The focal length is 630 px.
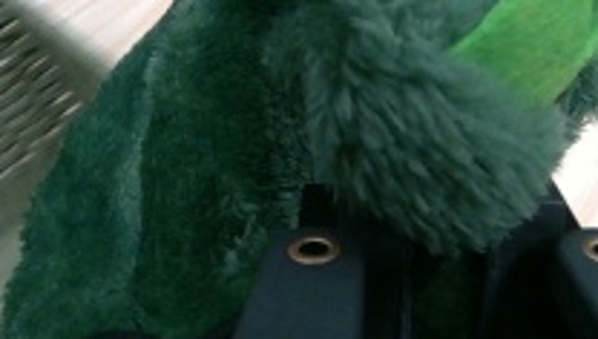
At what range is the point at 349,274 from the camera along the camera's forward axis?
7.0 cm

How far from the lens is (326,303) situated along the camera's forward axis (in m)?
0.07

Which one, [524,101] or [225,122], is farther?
[225,122]

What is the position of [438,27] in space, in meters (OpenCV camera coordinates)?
(0.016, -0.017, 0.071)

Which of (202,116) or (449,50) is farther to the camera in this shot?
(202,116)

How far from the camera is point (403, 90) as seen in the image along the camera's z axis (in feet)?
0.23

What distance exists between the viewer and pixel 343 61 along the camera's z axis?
7.4cm

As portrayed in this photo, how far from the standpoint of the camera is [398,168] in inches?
2.87

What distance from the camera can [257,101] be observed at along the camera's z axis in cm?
9.4

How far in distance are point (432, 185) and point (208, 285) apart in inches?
1.69

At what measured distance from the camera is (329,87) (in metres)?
0.08

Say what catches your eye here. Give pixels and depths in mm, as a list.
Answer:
- dark fur (406,56): 71 mm

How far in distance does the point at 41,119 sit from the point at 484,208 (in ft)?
1.12

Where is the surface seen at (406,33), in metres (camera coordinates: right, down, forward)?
(0.013, -0.016, 0.071)

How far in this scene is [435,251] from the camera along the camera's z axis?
77mm
